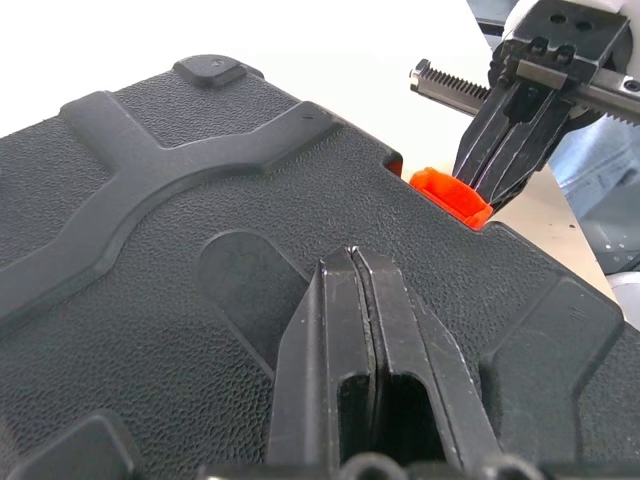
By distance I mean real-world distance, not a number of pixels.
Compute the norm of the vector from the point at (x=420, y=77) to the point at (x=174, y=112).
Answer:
11.5 cm
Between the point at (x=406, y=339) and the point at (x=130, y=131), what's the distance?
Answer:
11.6 cm
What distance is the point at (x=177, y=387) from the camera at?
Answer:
8.4 cm
